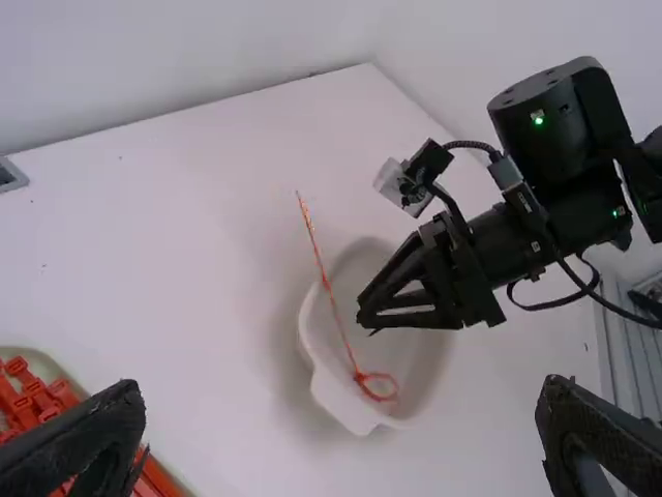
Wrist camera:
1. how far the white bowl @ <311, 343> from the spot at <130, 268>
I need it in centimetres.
approx. 15 centimetres
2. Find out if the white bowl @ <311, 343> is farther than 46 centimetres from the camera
no
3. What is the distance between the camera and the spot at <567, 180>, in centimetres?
approx. 26 centimetres
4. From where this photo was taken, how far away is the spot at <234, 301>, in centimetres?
approx. 35 centimetres
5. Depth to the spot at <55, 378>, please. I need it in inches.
approx. 9 inches
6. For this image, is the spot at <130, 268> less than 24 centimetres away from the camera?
no
